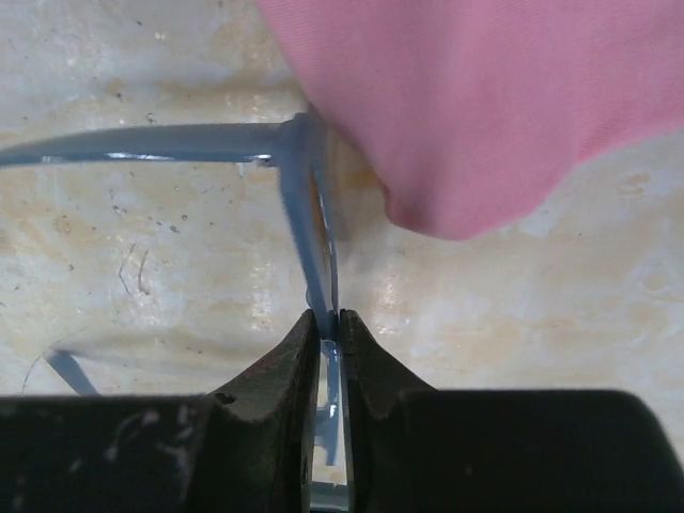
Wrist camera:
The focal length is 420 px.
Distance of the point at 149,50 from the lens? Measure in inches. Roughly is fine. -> 5 in.
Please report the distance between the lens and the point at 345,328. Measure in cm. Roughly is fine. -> 12 cm.
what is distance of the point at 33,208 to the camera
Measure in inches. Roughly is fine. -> 6 in.
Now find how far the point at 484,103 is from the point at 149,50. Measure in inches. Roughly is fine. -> 4 in.
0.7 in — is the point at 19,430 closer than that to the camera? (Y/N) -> N.
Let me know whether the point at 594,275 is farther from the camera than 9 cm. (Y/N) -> Y.
